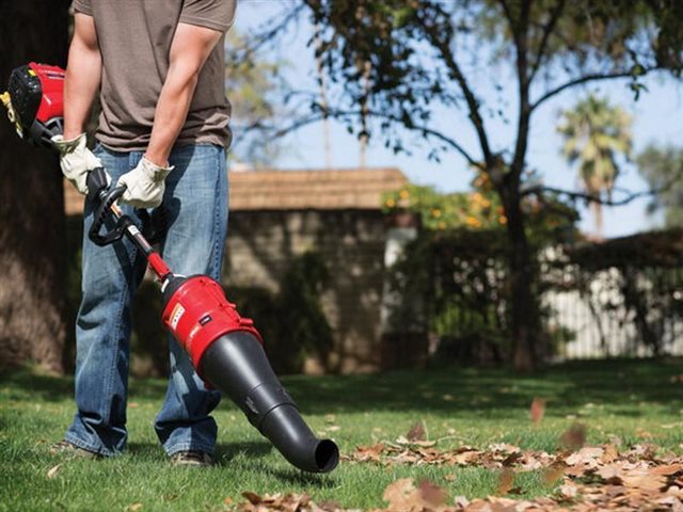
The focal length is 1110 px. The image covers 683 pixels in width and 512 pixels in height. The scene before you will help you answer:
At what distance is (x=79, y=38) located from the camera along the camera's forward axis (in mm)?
4355

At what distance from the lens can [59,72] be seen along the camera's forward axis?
15.2ft

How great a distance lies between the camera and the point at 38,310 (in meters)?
10.8

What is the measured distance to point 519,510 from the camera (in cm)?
333

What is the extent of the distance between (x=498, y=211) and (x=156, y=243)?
14448mm

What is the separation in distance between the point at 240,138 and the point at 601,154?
1632 inches

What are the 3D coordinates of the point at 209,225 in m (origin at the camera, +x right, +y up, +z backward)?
(-0.51, 0.12, -4.32)

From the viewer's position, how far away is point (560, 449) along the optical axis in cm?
490

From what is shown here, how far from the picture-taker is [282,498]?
3.43 metres

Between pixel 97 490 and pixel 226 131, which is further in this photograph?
pixel 226 131

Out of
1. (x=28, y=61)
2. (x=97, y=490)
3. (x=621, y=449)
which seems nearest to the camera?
(x=97, y=490)

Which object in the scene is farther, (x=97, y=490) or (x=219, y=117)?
(x=219, y=117)

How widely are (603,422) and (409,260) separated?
27.8 feet

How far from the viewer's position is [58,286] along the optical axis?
1092 cm

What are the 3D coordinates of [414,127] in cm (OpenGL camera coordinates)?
(79, 140, -1210)

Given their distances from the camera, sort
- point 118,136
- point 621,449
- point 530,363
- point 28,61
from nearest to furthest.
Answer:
point 118,136, point 621,449, point 28,61, point 530,363

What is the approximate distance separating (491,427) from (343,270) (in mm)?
9209

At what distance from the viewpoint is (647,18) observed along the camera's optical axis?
1253cm

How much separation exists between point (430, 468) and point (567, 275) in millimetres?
12384

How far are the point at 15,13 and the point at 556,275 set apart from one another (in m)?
8.75

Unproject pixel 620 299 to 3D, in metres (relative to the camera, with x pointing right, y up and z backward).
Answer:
(4.09, -0.63, -16.36)

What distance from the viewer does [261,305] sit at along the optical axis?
15047 mm

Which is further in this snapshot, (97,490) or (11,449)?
(11,449)
